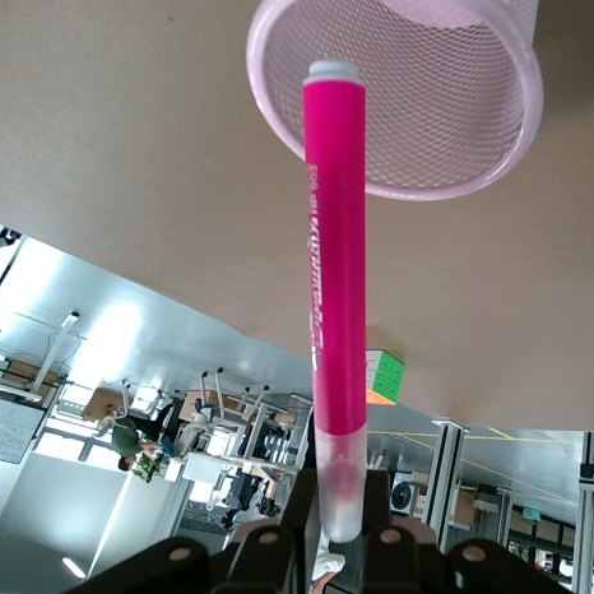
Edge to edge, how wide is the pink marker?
My estimate is 0.5 in.
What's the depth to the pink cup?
Its depth is about 6.8 in.
